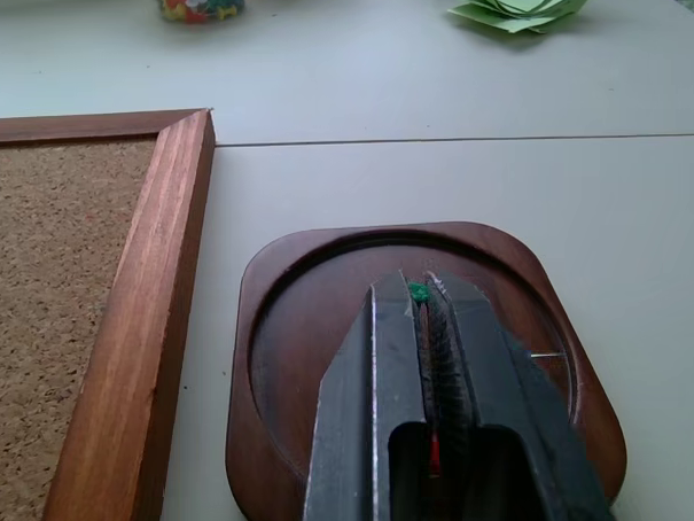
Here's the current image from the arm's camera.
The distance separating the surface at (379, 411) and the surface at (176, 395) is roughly 3.3 inches.
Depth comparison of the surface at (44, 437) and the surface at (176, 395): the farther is the surface at (176, 395).
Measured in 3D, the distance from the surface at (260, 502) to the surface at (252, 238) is 3.7 inches.
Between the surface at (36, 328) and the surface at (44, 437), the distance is 1.3 inches.
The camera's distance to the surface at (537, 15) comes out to 11.8 inches.
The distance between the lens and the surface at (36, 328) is 4.8 inches.
